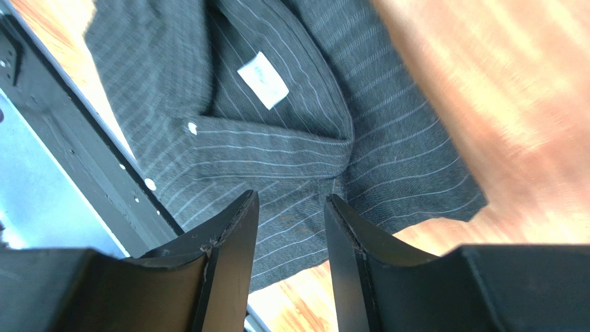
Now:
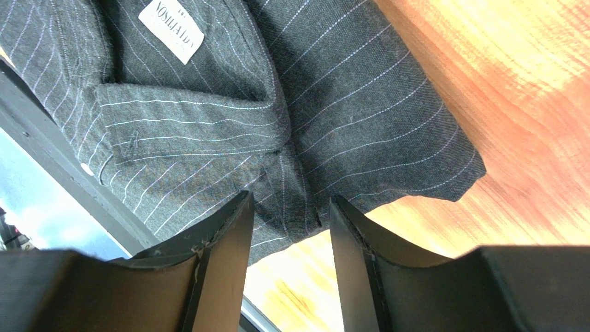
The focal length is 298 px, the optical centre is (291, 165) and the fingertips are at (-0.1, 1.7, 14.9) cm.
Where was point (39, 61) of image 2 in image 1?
[128, 92]
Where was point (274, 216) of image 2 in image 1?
[321, 229]
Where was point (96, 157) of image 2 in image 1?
[165, 174]
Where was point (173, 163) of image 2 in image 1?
[241, 182]
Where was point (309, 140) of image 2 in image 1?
[358, 173]
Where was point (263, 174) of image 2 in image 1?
[316, 194]
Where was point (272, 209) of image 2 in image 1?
[320, 223]
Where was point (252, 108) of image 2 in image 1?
[334, 143]
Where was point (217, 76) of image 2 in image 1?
[292, 120]
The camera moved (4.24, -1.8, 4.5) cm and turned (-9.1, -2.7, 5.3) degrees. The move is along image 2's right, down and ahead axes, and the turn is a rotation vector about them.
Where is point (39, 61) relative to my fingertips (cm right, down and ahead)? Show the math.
In image 1: (128, 92)
Lens distortion: small
Corrected for the turn = (128, 92) rotated by (9.1, 2.7, -5.3) degrees = (130, 58)
Disparity in x = 130 - 39 = 91 px
Pixels from centre = 130 - 291 = -161 px
Depth = (focal length * move right - pixels from centre * move ahead) / disparity = (298 * 4.24 - (-161) * 4.5) / 91 = (1263.52 - (-724.5)) / 91 = 1988.02 / 91 = 21.8 cm
Right of the camera: about -18.7 cm
Down from the camera: about -7.7 cm
From the fingertips = (right, down, depth) - fingertips = (-18.7, -7.7, 21.8) - (-0.1, 1.7, 14.9) = (-18.6, -9.4, 6.9) cm
Between the fingers? no
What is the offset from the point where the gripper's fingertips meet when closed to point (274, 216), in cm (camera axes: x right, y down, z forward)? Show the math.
In image 1: (321, 229)
Lens distortion: small
Corrected for the turn = (321, 229) rotated by (9.1, 2.7, -5.3) degrees = (338, 177)
Disparity in x = 338 - 274 = 64 px
Pixels from centre = 338 - 291 = 47 px
Depth = (focal length * move right - pixels from centre * move ahead) / disparity = (298 * 4.24 - 47 * 4.5) / 64 = (1263.52 - 211.5) / 64 = 1052.02 / 64 = 16.4 cm
Right of the camera = (x - centre x) * depth / focal length = (274 - 291) * 16.4 / 298 = -0.9 cm
Down from the camera = (y - centre y) * depth / focal length = (216 - 165) * 16.4 / 298 = 2.8 cm
From the fingertips = (right, down, depth) - fingertips = (-0.9, 2.8, 16.4) - (-0.1, 1.7, 14.9) = (-0.8, 1.1, 1.5) cm
Between the fingers? no
